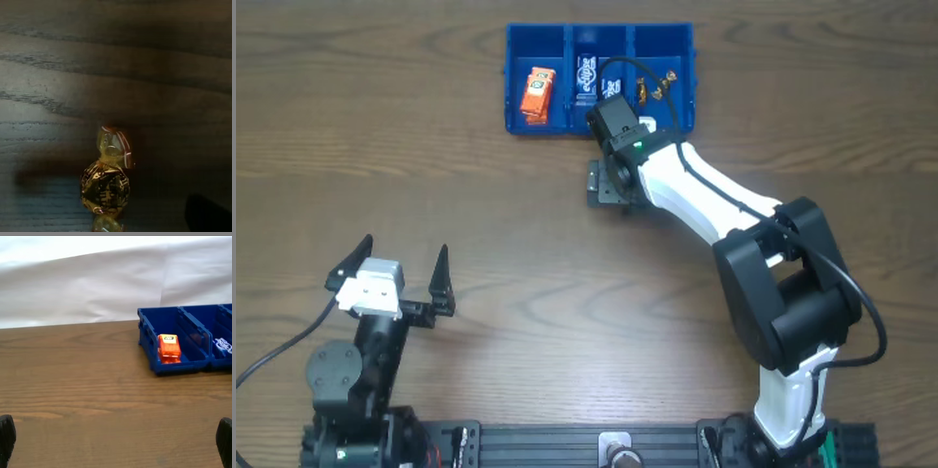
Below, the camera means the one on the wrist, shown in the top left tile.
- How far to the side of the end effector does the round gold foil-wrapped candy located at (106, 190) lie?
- 0.2 inches to the right
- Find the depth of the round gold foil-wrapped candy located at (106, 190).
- 3.8 inches
